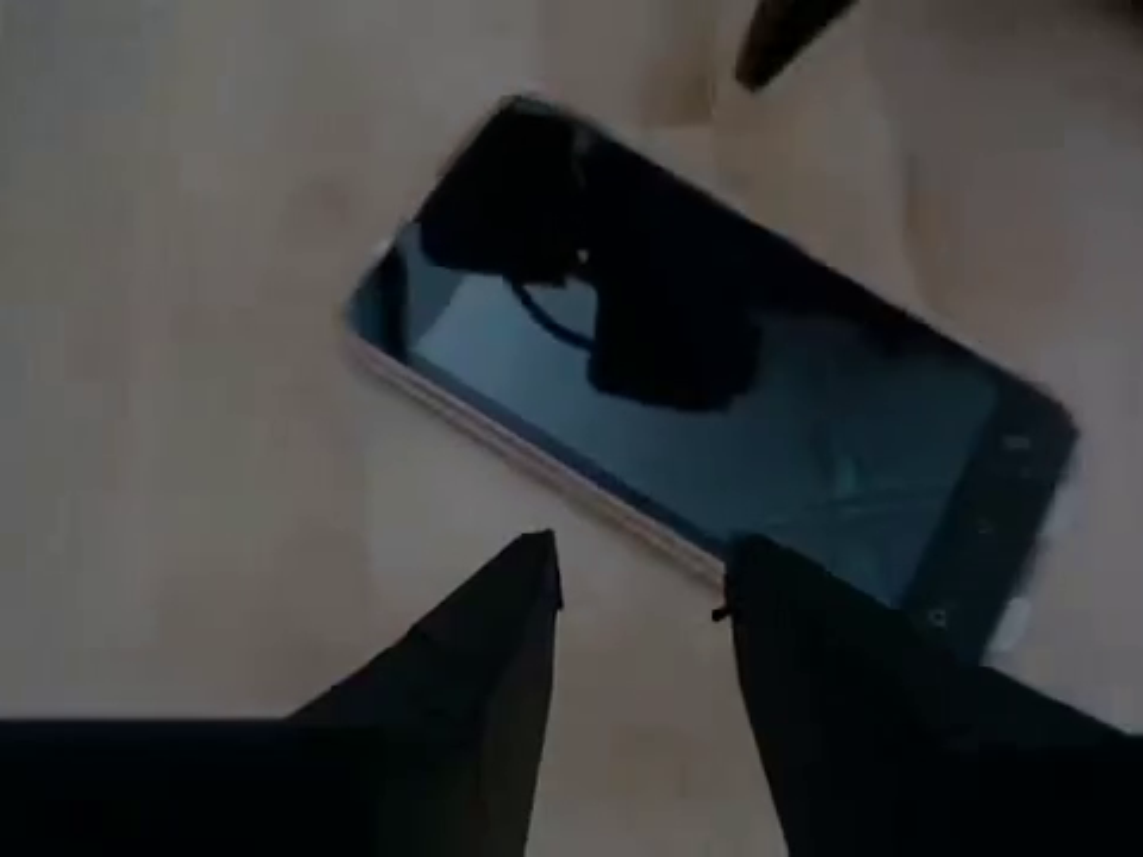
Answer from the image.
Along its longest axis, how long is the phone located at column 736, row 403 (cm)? 16 centimetres
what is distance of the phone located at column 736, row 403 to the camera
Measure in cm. 18 centimetres
